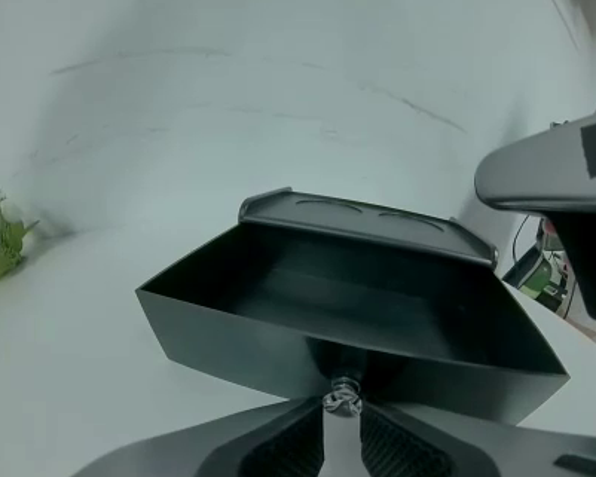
1. Give me the direct distance from the spot at pixel (399, 186) to the dark box located at (364, 217).
40.6 centimetres
2. How far is the spot at pixel (339, 459) to the spot at pixel (286, 219)?
18.6 centimetres
3. how far away is the dark box located at (364, 217) from the camera in this shot
23.7 centimetres
